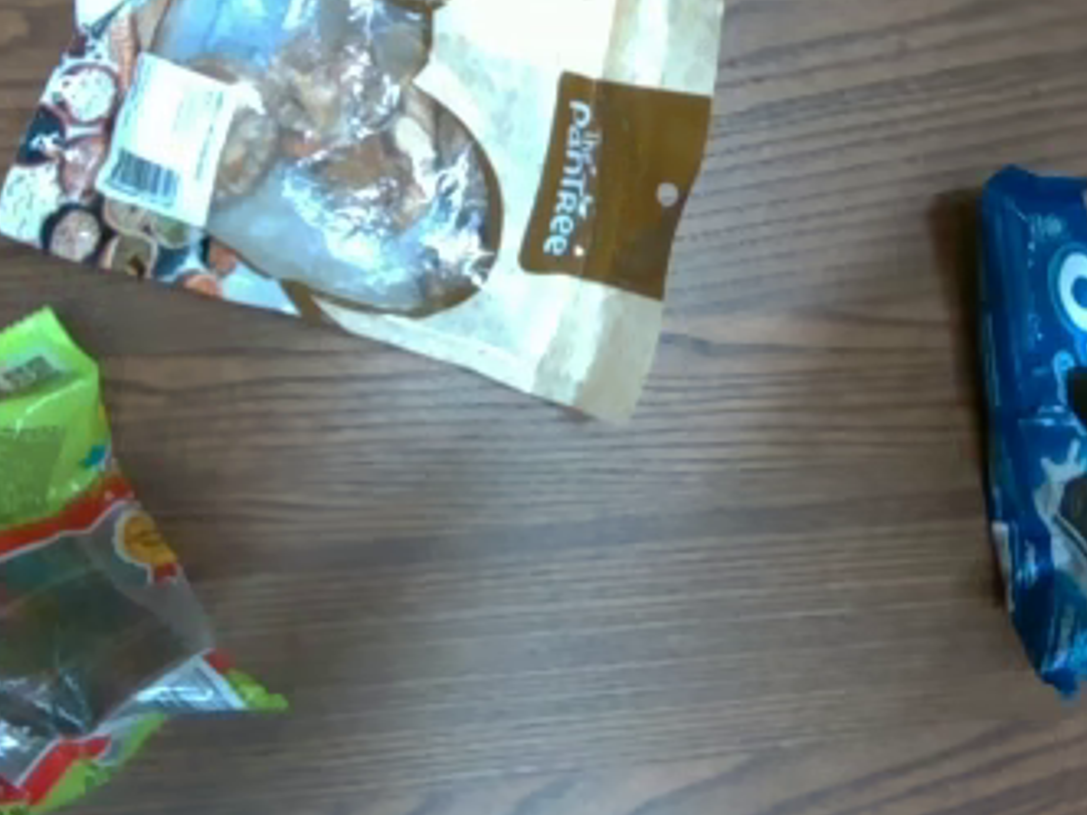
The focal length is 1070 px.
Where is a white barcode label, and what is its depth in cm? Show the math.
Location: (162, 148)
Edges: (147, 207), (195, 74)
Apparent size = sqrt((195 - 147)^2 + (207 - 74)^2) = 141 px
Actual size ≈ 4.6 cm
Depth = focal length * actual size / apparent size = 1070 * 4.6 / 141 = 34.9 cm
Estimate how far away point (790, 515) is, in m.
0.400
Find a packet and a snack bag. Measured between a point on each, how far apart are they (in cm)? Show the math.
Packet: pixel (1065, 505), depth ≈ 37.8 cm
Snack bag: pixel (381, 165), depth ≈ 35.5 cm
Gap across the image ≈ 26.8 cm
Depth gap = 37.8 - 35.5 = 2.3 cm
Distance = sqrt(gap across the image^2 + depth gap^2) = sqrt(26.8^2 + 2.3^2) = 26.9 cm
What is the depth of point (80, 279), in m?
0.366
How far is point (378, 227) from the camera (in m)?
0.358
